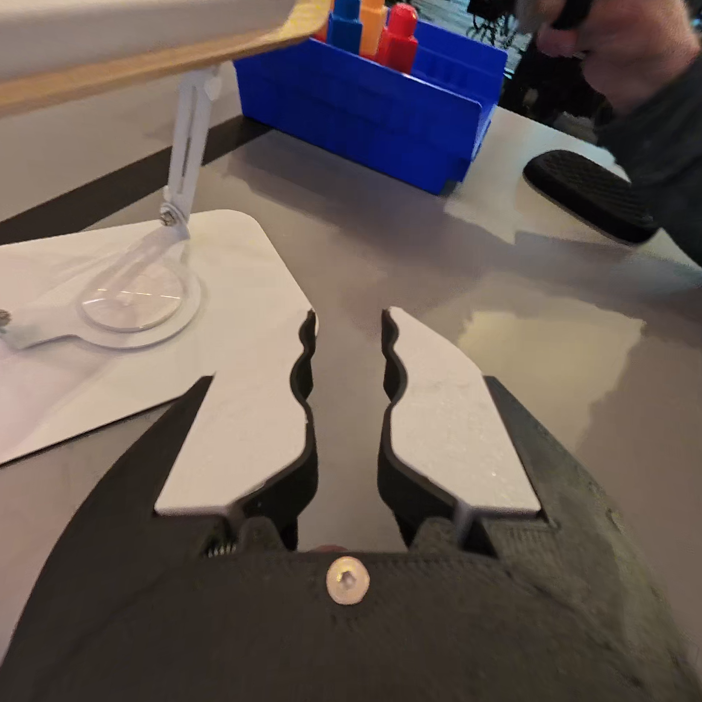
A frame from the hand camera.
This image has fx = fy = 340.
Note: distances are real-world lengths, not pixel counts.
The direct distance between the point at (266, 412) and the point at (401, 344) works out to 4.5 centimeters.
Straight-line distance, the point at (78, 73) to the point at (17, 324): 17.5 centimeters.
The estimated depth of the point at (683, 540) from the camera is 22.7 centimeters.
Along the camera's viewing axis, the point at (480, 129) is 42.4 centimeters out.
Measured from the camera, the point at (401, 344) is 10.5 centimeters away.
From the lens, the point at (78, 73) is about 10.9 centimeters away.
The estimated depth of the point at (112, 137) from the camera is 34.8 centimeters.
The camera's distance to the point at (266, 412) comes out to 8.2 centimeters.
